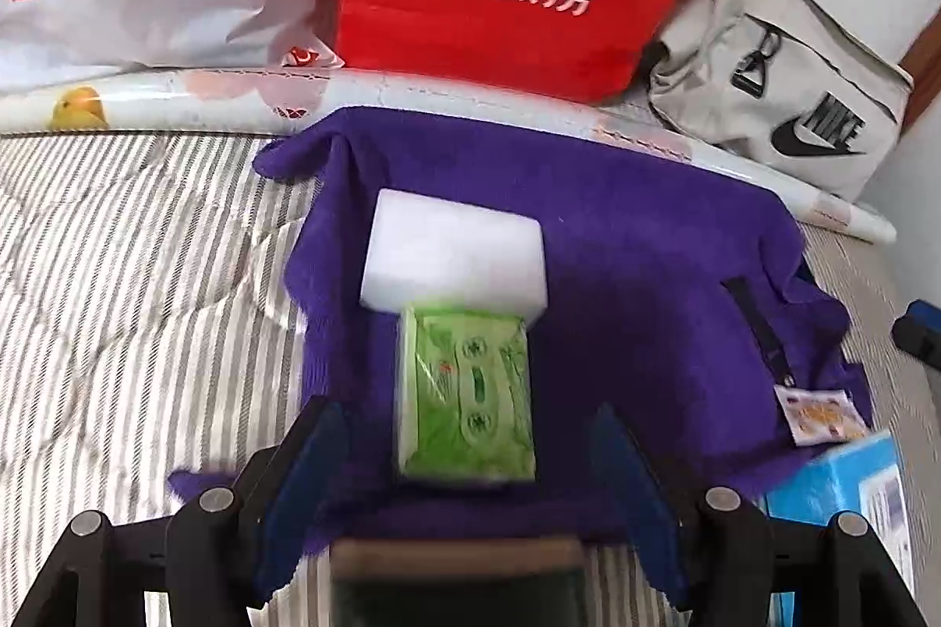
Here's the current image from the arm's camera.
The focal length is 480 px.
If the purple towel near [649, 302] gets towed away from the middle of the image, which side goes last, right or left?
left
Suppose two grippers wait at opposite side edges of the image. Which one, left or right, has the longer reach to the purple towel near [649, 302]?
left
